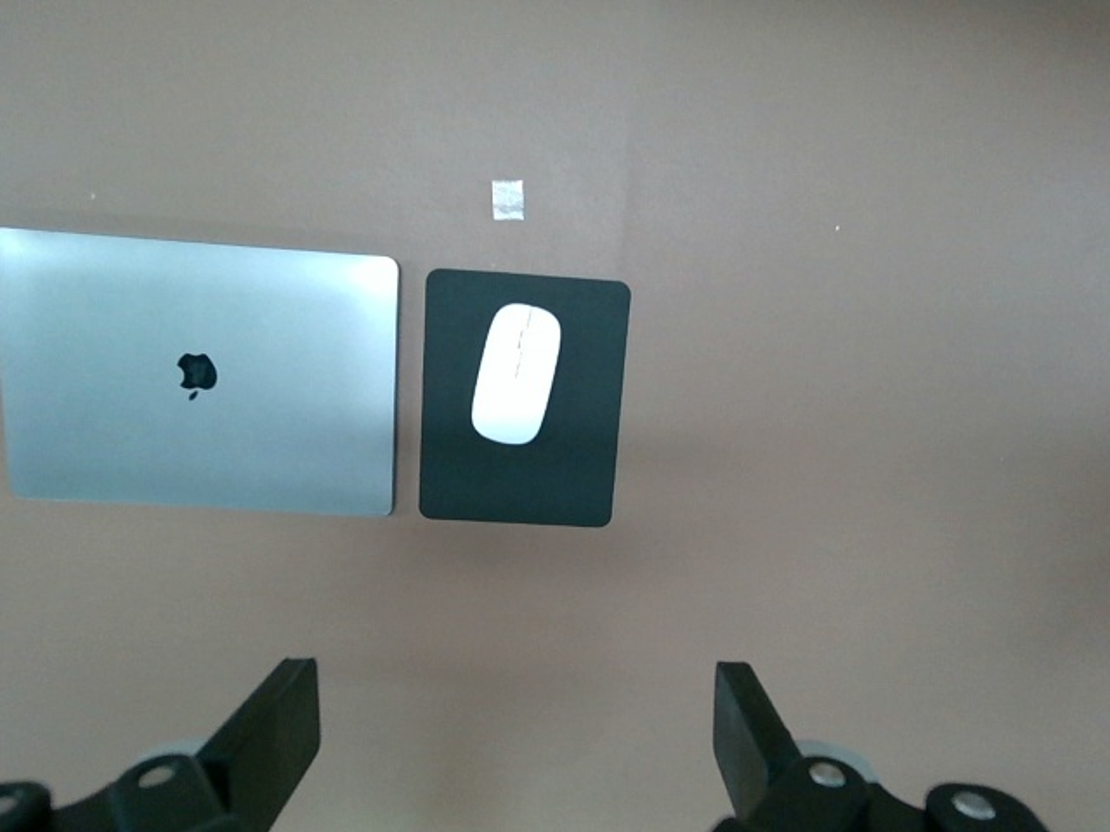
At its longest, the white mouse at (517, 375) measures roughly 4 in.
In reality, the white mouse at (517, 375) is 2 in wide.
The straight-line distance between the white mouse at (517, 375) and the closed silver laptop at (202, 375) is 10 in.
